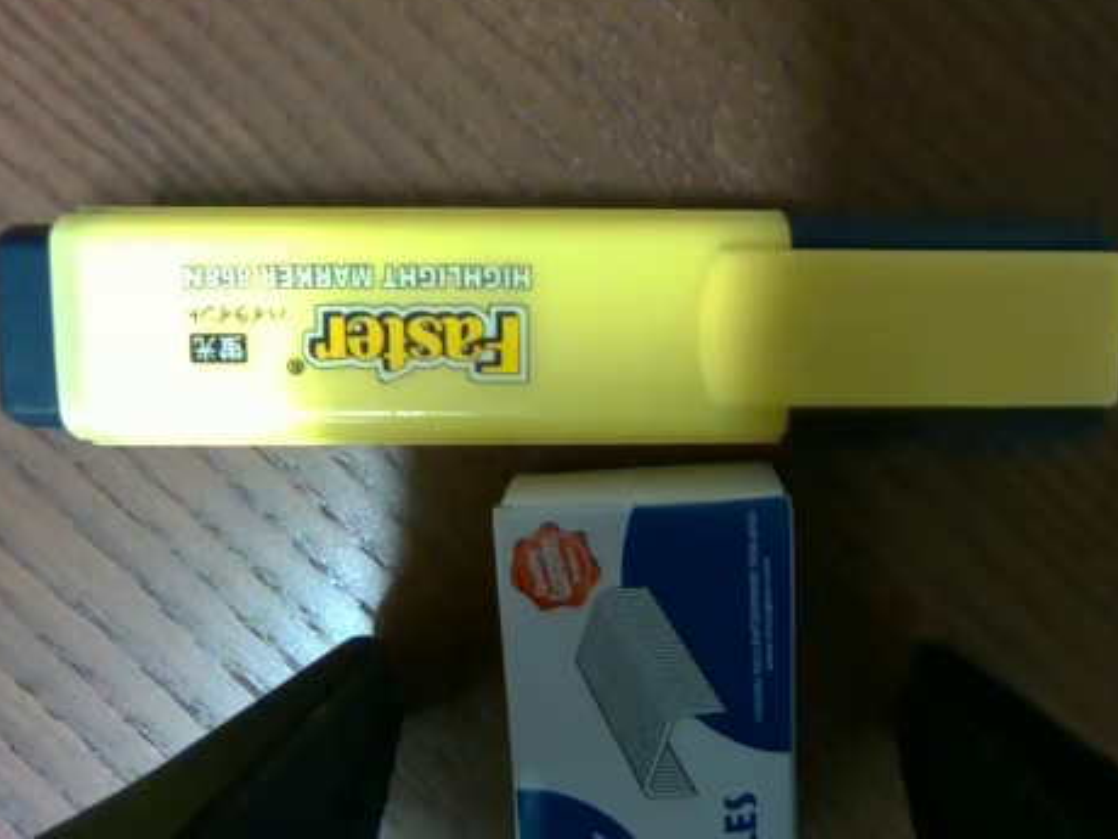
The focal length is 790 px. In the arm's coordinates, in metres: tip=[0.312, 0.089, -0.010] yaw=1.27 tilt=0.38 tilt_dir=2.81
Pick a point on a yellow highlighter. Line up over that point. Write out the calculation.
Yellow highlighter: at (207, 327)
Going straight down, the gripper lands at: (635, 681)
Error right in the picture ≈ -0.043 m
Error up in the picture ≈ 0.042 m
Picture right, in the arm's axes = (cos(yaw), sin(yaw)) = (cos(1.27), sin(1.27)) = (0.296, 0.955)
Picture up, in the arm's axes = (-sin(yaw), cos(yaw)) = (-0.955, 0.296)
Move = error right × picture right + error up × picture up = -0.043 × (0.296, 0.955) + 0.042 × (-0.955, 0.296) = (-0.053, -0.029) m
New position = tip + move = (0.312, 0.089) + (-0.053, -0.029) = (0.259, 0.060) m
Length of the move = √((-0.053)² + (-0.029)²) = 0.060 m
Lined up already (within 0.02 m)? 0.060 ≥ 0.02, so no
